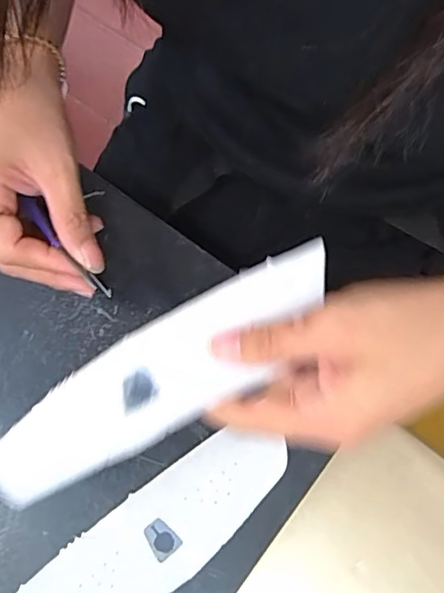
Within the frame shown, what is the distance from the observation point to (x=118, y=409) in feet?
0.785

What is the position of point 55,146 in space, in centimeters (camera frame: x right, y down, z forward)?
(-8.7, -7.7, 28.1)

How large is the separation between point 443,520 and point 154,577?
18.1 cm

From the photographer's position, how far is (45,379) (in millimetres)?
325

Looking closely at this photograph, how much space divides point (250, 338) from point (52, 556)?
0.600ft

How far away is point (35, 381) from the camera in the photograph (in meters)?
0.324

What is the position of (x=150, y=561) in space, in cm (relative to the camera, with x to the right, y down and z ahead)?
(-4.2, 15.3, 29.4)

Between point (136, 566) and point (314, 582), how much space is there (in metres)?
0.111

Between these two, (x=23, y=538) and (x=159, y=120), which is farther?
(x=159, y=120)

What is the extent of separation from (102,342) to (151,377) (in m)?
0.101

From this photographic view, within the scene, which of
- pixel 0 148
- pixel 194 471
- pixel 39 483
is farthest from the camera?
pixel 194 471

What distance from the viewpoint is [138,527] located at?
0.299m

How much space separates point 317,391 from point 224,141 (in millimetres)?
226

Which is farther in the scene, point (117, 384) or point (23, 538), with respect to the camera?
point (23, 538)

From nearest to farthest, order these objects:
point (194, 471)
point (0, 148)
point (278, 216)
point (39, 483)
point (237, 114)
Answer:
point (39, 483) < point (0, 148) < point (194, 471) < point (237, 114) < point (278, 216)

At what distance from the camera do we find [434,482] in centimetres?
33.2

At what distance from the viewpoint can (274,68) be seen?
0.247 m

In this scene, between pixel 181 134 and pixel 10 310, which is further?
pixel 181 134

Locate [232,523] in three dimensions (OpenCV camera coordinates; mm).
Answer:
(6, 133, 302)

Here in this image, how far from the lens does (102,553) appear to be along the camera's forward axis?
0.963 feet

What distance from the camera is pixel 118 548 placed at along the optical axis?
295mm

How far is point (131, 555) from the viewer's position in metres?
0.294

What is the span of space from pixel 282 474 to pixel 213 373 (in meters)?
0.112
